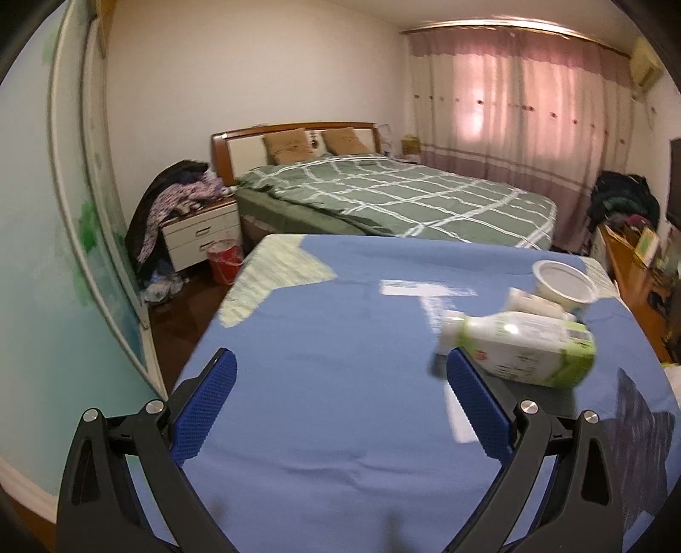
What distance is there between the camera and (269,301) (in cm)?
29.8

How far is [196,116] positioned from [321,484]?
240.2 cm

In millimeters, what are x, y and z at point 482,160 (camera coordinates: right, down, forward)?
(1733, -1448, 2562)

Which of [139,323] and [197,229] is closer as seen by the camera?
[139,323]

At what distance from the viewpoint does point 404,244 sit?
369 mm

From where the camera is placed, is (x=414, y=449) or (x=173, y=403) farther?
(x=414, y=449)

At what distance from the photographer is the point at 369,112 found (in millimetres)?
2693

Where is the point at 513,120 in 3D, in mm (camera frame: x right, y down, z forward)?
(1965, -1800, 2016)

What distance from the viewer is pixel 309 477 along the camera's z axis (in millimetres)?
136

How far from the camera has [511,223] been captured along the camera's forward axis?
1.037 meters

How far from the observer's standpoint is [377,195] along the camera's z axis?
140.1 centimetres

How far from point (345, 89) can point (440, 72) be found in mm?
1337

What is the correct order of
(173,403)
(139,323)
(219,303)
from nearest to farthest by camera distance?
(173,403) < (139,323) < (219,303)

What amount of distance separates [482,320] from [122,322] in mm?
1403

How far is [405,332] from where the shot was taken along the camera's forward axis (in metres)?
0.250

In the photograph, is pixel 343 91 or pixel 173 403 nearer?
pixel 173 403

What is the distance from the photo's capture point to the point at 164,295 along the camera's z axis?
1580 millimetres

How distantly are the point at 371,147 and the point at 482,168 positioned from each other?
1383mm

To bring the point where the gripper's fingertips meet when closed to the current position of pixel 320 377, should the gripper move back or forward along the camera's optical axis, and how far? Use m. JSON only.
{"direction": "forward", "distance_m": 0.079}

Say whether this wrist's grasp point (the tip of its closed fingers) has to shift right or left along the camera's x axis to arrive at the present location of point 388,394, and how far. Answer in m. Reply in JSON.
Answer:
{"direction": "right", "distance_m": 0.041}

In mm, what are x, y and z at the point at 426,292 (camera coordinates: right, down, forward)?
(107, 13, 304)

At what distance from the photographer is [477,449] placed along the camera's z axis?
0.140m

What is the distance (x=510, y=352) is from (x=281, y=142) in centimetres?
235.4

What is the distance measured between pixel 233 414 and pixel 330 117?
114.75 inches

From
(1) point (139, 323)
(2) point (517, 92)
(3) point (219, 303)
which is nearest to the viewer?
(1) point (139, 323)

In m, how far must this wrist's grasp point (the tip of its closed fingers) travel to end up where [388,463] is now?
0.095

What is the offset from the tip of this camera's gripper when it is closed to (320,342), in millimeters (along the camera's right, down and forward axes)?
(-16, 24, 115)
